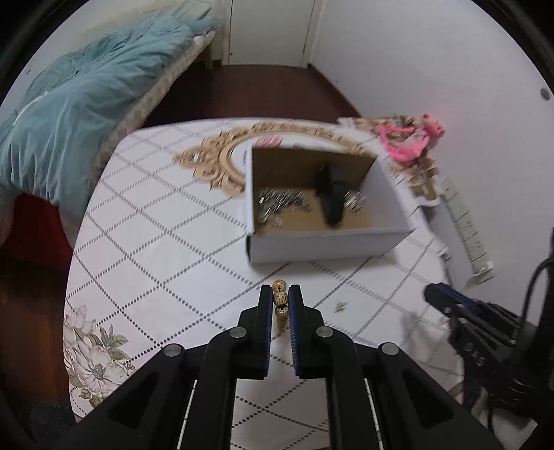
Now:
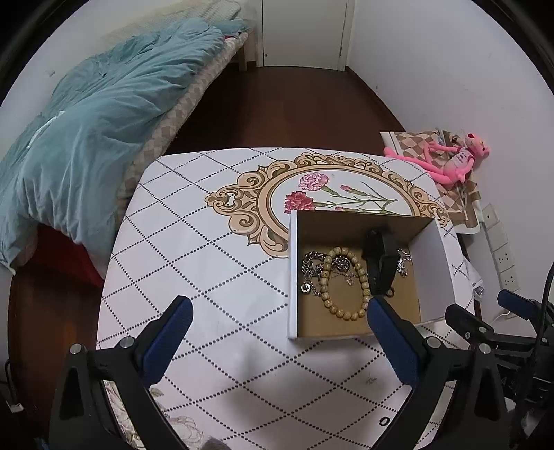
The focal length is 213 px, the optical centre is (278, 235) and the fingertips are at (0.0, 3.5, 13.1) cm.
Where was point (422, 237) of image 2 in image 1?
[370, 176]
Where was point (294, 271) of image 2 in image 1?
[249, 194]
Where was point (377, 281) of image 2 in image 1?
[329, 209]
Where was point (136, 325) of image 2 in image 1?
[104, 272]
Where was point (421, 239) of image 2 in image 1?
[369, 177]
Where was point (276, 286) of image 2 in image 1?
[236, 218]
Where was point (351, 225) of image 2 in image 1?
[303, 166]
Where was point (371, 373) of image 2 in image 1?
[339, 300]
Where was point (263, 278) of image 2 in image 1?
[224, 212]
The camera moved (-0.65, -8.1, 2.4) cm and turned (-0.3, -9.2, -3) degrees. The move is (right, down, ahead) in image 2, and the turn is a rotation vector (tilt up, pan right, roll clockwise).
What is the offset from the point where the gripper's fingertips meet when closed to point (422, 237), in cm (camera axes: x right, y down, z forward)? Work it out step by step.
Match in image 1: (370, 176)
Lens distortion: too large to triangulate
Depth by eye ≈ 22.7 cm
Right of the camera ≈ 18.5 cm
Down from the camera ≈ 0.4 cm
From the fingertips = (right, down, depth) - fingertips = (18.5, 0.4, 22.7) - (0.0, 3.5, 13.1) = (18.5, -3.1, 9.6) cm
Would closing now pinch that exact spot? no
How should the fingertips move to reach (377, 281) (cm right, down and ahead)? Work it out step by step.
Match in image 1: (329, 209)
Lens distortion: too large to triangulate
Depth by eye ≈ 21.7 cm
Right of the camera ≈ 11.1 cm
Down from the camera ≈ 5.2 cm
From the fingertips = (right, down, depth) - fingertips = (11.1, 5.2, 21.7) - (0.0, 3.5, 13.1) = (11.1, 1.7, 8.6) cm
Would closing now pinch that exact spot? no
